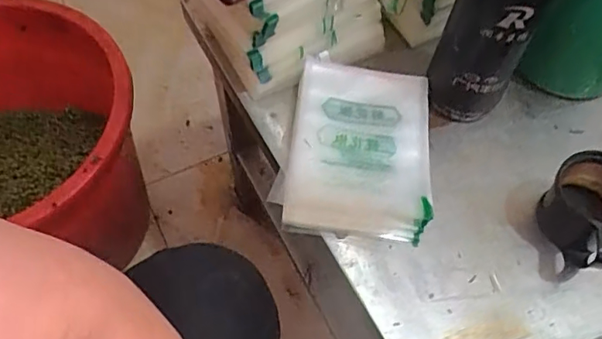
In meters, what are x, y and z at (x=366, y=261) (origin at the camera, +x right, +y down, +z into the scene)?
(0.050, 0.071, 0.419)

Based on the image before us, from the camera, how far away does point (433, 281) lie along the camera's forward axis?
0.41 m

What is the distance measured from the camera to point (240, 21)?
42.8 cm

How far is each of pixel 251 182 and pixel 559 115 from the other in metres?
0.43

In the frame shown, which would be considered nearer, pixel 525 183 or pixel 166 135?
pixel 525 183

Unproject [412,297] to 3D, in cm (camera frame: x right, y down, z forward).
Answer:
(8.2, 9.5, 40.4)

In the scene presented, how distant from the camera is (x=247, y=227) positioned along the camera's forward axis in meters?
0.90

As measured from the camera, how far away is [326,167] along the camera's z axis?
0.44m

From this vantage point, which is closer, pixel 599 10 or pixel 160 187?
pixel 599 10

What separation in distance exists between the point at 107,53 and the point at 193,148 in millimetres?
370

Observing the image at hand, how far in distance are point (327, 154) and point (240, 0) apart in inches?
5.41

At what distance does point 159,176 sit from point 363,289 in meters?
0.69

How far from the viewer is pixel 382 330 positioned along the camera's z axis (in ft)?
1.29

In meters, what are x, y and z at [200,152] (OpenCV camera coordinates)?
(-0.189, -0.031, 1.020)

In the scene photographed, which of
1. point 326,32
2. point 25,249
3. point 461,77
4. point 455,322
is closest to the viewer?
point 25,249

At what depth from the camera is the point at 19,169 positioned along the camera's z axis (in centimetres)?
74.8

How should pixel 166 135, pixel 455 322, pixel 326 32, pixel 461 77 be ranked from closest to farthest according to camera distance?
pixel 455 322 < pixel 461 77 < pixel 326 32 < pixel 166 135

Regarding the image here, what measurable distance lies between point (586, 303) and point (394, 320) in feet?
0.47

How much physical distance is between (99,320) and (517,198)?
33.9 cm

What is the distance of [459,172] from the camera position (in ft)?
1.53

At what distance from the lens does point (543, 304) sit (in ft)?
1.33

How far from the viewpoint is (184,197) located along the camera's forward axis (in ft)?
3.21

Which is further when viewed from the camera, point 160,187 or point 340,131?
point 160,187
